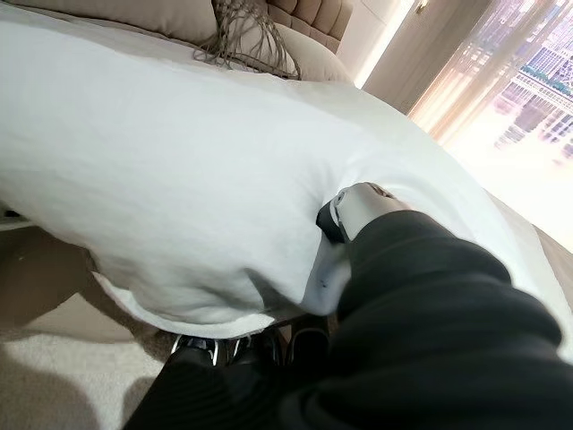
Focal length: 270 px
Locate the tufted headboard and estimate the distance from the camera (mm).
(309, 13), 1384mm
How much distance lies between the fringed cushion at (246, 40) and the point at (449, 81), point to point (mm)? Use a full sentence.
The actual distance between the fringed cushion at (246, 40) and the point at (449, 81) is close to 1864mm.
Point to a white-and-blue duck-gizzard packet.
I can't see the white-and-blue duck-gizzard packet here.
